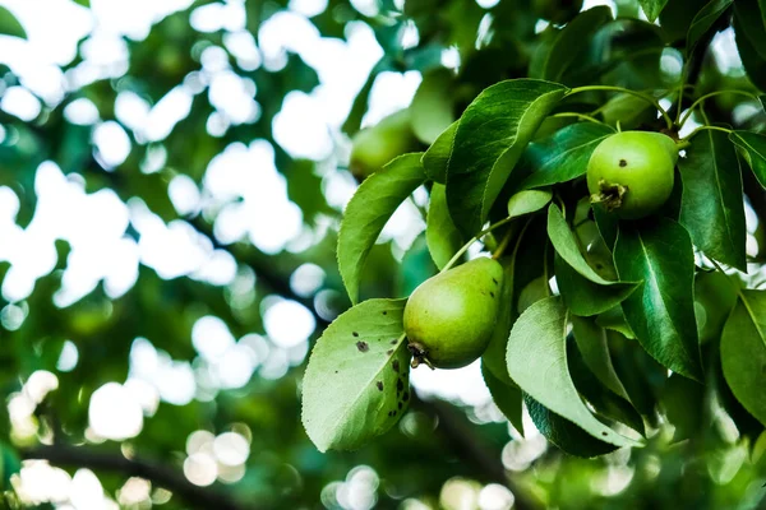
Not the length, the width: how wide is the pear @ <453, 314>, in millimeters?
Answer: 32 mm
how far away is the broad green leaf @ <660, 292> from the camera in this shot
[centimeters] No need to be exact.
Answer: 50 cm
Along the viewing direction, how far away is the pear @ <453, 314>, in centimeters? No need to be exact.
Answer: 50 cm
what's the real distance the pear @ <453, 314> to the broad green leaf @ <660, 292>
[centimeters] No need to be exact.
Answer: 7 cm
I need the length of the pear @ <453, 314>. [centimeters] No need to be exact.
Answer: 5 cm
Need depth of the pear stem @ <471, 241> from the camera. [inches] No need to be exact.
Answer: 21 in
